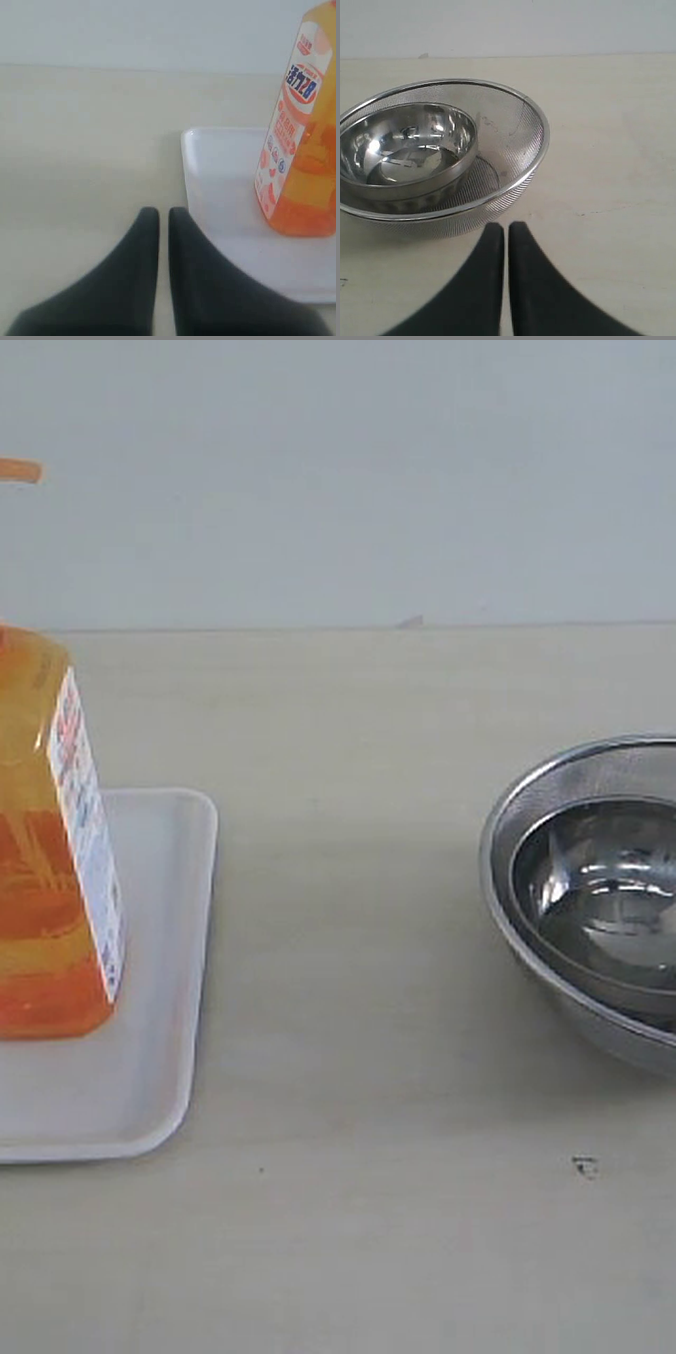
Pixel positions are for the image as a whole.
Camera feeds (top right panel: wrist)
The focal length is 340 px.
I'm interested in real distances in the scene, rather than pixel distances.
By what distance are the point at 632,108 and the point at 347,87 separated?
441 millimetres

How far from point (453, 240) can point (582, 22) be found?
0.46 m

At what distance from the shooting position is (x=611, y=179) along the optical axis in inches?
14.37

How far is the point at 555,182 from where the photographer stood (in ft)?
1.20

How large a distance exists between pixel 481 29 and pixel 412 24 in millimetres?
126

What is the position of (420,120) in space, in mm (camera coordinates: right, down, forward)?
(-95, -52, 374)

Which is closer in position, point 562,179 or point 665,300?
point 665,300

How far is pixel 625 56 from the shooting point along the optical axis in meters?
0.61

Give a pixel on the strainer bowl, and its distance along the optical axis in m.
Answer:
[517,132], 0.370 m

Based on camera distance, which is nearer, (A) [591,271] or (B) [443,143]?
(A) [591,271]

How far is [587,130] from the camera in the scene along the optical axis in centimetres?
43.7

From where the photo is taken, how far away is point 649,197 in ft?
1.13

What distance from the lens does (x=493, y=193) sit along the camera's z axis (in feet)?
0.86

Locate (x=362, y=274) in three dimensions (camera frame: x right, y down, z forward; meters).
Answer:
(-0.120, 0.088, 0.291)

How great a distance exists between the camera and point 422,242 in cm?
31.4

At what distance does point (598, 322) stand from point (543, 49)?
0.61 meters

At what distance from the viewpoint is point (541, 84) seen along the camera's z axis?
0.54 metres

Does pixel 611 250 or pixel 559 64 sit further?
pixel 559 64
